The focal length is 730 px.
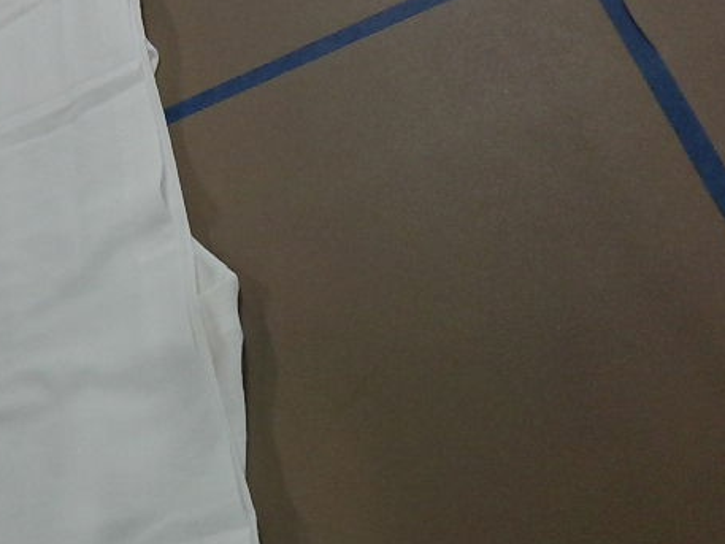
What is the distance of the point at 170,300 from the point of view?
1.060ft

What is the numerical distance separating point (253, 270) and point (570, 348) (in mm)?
137

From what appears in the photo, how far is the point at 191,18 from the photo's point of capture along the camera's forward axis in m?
0.386

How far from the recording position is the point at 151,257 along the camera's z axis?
0.334 m

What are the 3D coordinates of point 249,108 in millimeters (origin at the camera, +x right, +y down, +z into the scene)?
(-55, -80, 356)

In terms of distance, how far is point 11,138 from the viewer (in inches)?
15.12

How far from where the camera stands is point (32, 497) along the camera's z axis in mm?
308

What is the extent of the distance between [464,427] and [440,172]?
0.109 meters

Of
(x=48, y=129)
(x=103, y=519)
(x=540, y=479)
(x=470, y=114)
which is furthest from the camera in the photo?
(x=48, y=129)

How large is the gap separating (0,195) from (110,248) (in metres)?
0.080

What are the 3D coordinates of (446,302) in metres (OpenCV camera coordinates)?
(0.034, 0.012, 0.300)

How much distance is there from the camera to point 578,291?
0.950 ft

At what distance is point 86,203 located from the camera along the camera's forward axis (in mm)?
355

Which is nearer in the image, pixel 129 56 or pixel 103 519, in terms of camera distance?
pixel 103 519

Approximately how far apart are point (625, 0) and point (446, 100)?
0.286 ft

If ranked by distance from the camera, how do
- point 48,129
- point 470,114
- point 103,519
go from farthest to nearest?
point 48,129 → point 470,114 → point 103,519

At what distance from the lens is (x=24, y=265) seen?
0.351 metres

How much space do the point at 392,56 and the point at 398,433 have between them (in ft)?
0.575

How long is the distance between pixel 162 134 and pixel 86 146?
0.140 ft

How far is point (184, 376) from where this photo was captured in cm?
30.9

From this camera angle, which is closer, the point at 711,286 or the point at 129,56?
the point at 711,286

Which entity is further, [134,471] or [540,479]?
[134,471]

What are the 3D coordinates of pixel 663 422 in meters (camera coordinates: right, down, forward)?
(0.106, 0.053, 0.267)
